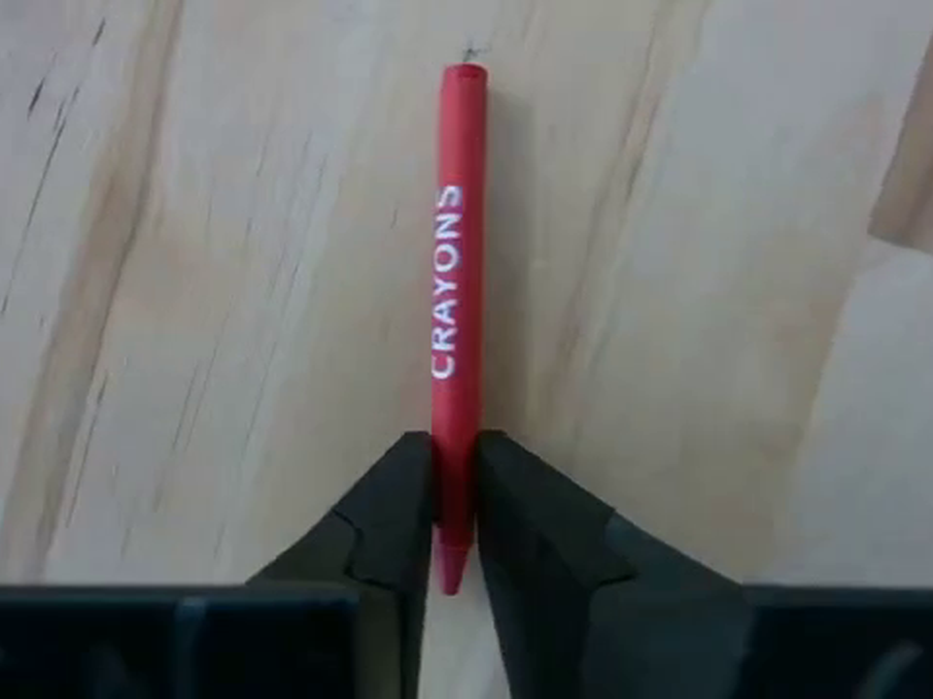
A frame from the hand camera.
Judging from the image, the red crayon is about 7.7 centimeters long.
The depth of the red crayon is 8.9 centimeters.
